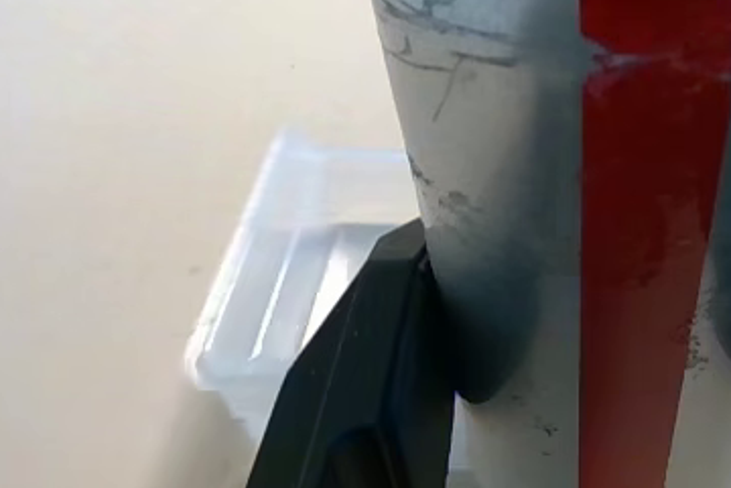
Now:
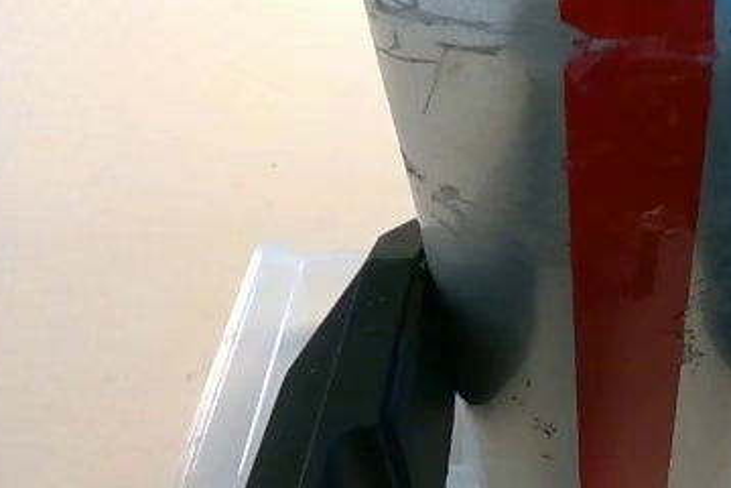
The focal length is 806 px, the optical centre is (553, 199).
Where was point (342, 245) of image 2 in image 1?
[361, 150]
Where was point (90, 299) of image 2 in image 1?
[94, 183]
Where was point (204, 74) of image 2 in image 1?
out of view
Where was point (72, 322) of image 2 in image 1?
[74, 204]
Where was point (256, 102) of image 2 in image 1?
[275, 4]
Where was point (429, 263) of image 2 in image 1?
on the gripper
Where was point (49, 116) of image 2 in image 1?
[56, 0]
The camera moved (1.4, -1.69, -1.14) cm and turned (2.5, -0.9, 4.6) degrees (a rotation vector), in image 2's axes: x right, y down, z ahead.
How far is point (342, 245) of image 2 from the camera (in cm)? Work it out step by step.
In image 1: (361, 150)
Lens distortion: small
With the camera's turn undone = (361, 150) rotated by (-2.5, 0.9, -4.6) degrees = (373, 200)
Shift in y = 200 − 245 = -45 px
Pixels from centre = 200 − 199 = 1 px
Depth = (focal length × move down − pixels from centre × move ahead) ÷ shift = (806 × (-1.69) − 1 × (-1.14)) ÷ (-45) = (-1362.14 − (-1.14)) ÷ (-45) = -1361 ÷ (-45) = 30.2 cm
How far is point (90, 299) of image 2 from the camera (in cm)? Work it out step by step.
In image 1: (94, 183)
Lens distortion: small
With the camera's turn undone = (94, 183) rotated by (-2.5, 0.9, -4.6) degrees = (112, 254)
Shift in y = 254 − 299 = -45 px
Pixels from centre = 254 − 199 = 55 px
Depth = (focal length × move down − pixels from centre × move ahead) ÷ shift = (806 × (-1.69) − 55 × (-1.14)) ÷ (-45) = (-1362.14 − (-62.7)) ÷ (-45) = -1299.44 ÷ (-45) = 28.9 cm
